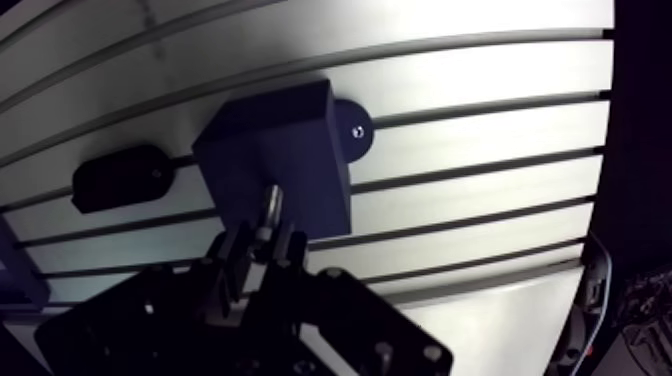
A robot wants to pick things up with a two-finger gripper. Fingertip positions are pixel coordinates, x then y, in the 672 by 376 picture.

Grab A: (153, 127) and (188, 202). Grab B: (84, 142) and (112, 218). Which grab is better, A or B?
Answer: B

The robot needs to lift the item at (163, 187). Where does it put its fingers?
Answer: [[95, 144], [128, 213]]

